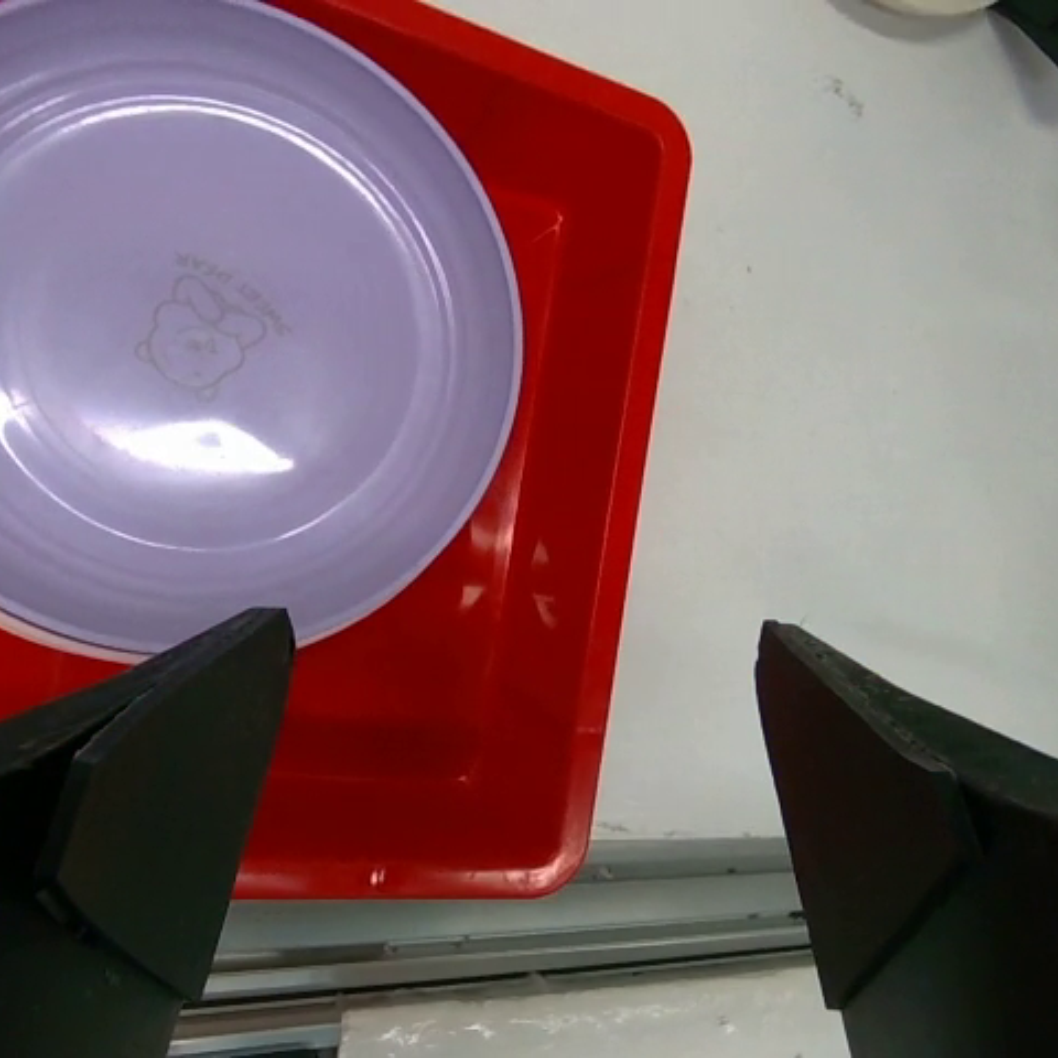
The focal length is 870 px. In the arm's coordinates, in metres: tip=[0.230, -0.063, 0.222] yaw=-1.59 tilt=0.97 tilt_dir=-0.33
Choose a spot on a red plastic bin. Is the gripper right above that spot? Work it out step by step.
Red plastic bin: pixel (587, 422)
Spot straight below the gripper: (357, 597)
Offset right in the image ≈ 0.092 m
Offset up in the image ≈ 0.066 m
Image right, in the arm's axes = (cos(yaw), sin(yaw)) = (cos(-1.59), sin(-1.59)) = (-0.019, -1.000)
Image up, in the arm's axes = (-sin(yaw), cos(yaw)) = (1.000, -0.019)
Move = offset right × image right + offset up × image up = 0.092 × (-0.019, -1.000) + 0.066 × (1.000, -0.019) = (0.064, -0.093) m
New position = tip + move = (0.230, -0.063) + (0.064, -0.093) = (0.294, -0.156) m
Length of the move = √(0.064² + (-0.093)²) = 0.113 m
Lined up (within 0.02 m)? 0.113 ≥ 0.02, so no
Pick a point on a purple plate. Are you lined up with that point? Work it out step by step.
Purple plate: pixel (181, 331)
Spot straight below the gripper: (357, 597)
Offset right in the image ≈ -0.053 m
Offset up in the image ≈ 0.085 m
Image right, in the arm's axes = (cos(yaw), sin(yaw)) = (cos(-1.59), sin(-1.59)) = (-0.019, -1.000)
Image up, in the arm's axes = (-sin(yaw), cos(yaw)) = (1.000, -0.019)
Move = offset right × image right + offset up × image up = -0.053 × (-0.019, -1.000) + 0.085 × (1.000, -0.019) = (0.086, 0.051) m
New position = tip + move = (0.230, -0.063) + (0.086, 0.051) = (0.316, -0.012) m
Length of the move = √(0.086² + 0.051²) = 0.100 m
Lined up (within 0.02 m)? 0.100 ≥ 0.02, so no
